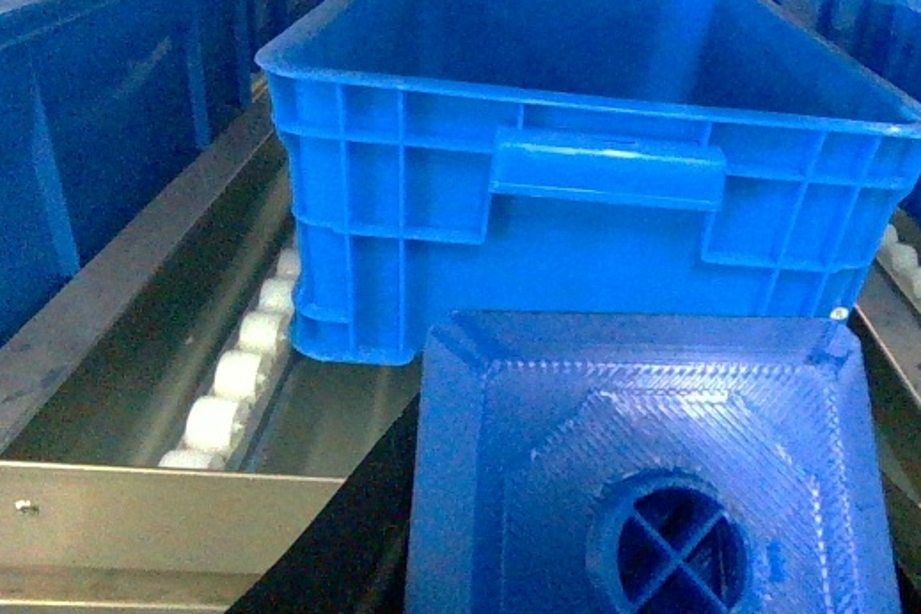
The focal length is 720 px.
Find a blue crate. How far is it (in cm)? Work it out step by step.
Location: (634, 476)
Edges: (416, 478), (879, 478)
Size in pixels = 879 - 416 = 463 px
True size: about 4.4 cm
Depth = focal length * true size / size in pixels = 720 * 4.4 / 463 = 6.8 cm
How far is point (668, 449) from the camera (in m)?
0.064
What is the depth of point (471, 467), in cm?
6.2
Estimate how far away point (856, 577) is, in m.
0.066
